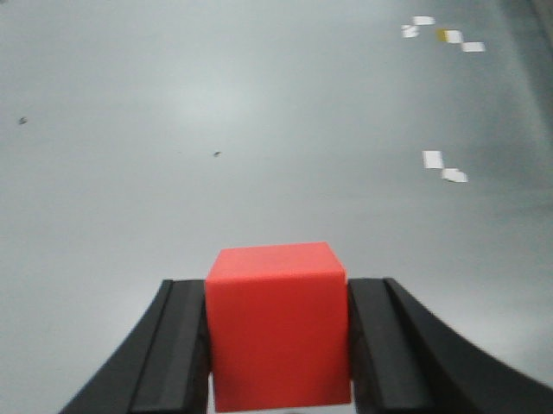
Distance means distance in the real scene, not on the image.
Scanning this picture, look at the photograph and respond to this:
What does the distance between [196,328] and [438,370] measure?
0.150ft

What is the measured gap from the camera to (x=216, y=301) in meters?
0.094

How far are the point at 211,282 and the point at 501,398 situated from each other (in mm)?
58

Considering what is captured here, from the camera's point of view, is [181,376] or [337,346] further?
[337,346]

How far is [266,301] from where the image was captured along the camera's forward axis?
3.69 inches

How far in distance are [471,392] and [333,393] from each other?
0.144ft

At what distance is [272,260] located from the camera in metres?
0.104

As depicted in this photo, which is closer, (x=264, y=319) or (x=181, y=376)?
(x=181, y=376)

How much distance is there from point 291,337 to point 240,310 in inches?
0.51

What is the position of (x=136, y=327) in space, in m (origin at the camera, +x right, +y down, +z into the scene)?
(-0.028, 0.028, 0.088)

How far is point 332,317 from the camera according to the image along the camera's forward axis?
0.096m

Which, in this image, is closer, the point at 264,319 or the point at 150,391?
the point at 150,391

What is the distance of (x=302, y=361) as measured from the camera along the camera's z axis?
9.7cm

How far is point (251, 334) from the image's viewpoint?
95 mm

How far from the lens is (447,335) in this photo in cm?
8.0

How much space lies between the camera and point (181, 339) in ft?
0.274

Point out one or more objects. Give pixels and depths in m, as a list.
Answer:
- red cube (278,346): 0.096 m

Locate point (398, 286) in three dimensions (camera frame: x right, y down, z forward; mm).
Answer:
(29, 22, 100)
